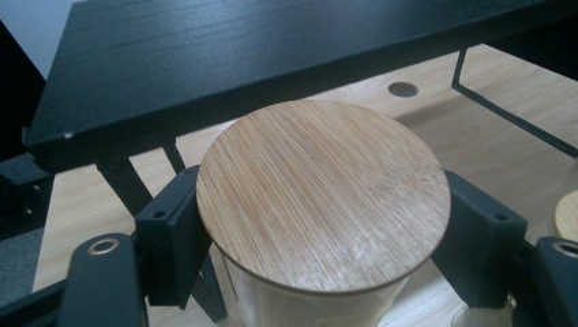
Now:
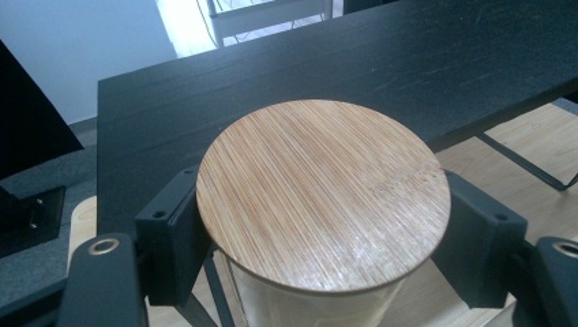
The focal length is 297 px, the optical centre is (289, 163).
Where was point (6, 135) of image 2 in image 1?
[2, 117]
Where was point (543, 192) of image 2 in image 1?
[556, 158]
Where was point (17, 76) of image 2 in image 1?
[14, 57]
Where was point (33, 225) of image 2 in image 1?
[28, 210]
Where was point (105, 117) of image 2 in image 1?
[74, 28]
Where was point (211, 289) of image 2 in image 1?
hidden
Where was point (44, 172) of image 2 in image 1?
hidden
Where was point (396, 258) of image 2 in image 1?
on the gripper
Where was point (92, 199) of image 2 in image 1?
hidden
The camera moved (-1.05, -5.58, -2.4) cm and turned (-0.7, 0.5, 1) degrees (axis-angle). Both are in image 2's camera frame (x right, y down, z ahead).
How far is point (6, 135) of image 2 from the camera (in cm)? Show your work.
Match in image 1: (2, 117)
Lens distortion: small
Corrected for the turn = (2, 117) rotated by (0.7, -0.5, -1) degrees = (-4, 118)
Disparity in y = 118 - 135 = -17 px
Pixels from centre = 118 - 163 = -45 px
Depth = (focal length · move down - pixels from centre · move ahead) / disparity = (297 · (-5.58) - (-45) · (-2.4)) / (-17) = (-1657.26 - 108) / (-17) = -1765.26 / (-17) = 103.8 cm
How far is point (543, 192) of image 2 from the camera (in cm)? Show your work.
Match in image 1: (556, 158)
Lens distortion: small
Corrected for the turn = (556, 158) rotated by (0.7, -0.5, -1) degrees = (551, 150)
Disparity in y = 150 - 192 = -42 px
Pixels from centre = 150 - 163 = -13 px
Depth = (focal length · move down - pixels from centre · move ahead) / disparity = (297 · (-5.58) - (-13) · (-2.4)) / (-42) = (-1657.26 - 31.2) / (-42) = -1688.46 / (-42) = 40.2 cm
